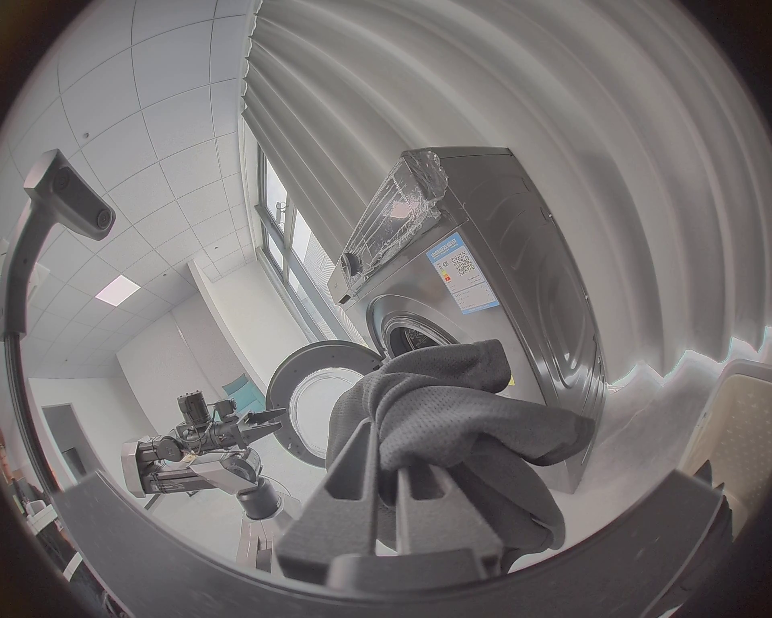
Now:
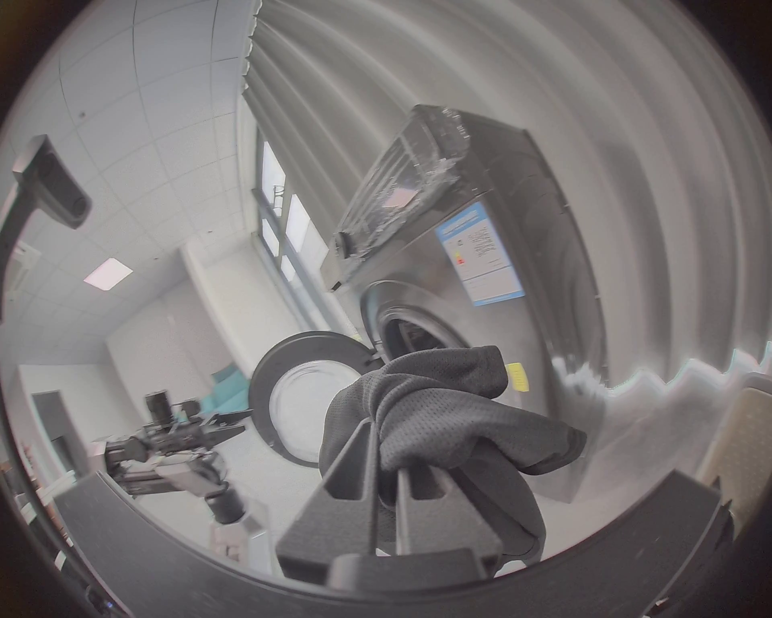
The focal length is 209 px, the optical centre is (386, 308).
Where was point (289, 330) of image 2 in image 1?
[299, 340]
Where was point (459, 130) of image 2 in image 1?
[439, 172]
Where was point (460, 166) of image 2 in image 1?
[440, 204]
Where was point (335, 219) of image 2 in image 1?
[339, 235]
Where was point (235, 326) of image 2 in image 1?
[245, 338]
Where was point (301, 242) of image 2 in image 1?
[305, 254]
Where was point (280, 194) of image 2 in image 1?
[283, 210]
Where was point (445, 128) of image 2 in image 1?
[428, 171]
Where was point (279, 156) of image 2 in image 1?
[280, 174]
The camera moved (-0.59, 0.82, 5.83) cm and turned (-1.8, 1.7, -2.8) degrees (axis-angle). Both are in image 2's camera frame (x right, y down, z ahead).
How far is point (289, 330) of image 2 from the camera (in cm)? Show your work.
In image 1: (299, 340)
Lens distortion: small
Corrected for the turn = (299, 340) rotated by (1.8, -1.7, 2.8) degrees = (291, 329)
Parallax in x = 291 − 289 = 2 px, too small to triangulate
Estimated depth ≈ 388.6 cm
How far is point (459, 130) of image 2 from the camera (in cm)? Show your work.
In image 1: (439, 172)
Lens distortion: too large to triangulate
Estimated depth ≈ 17.0 cm
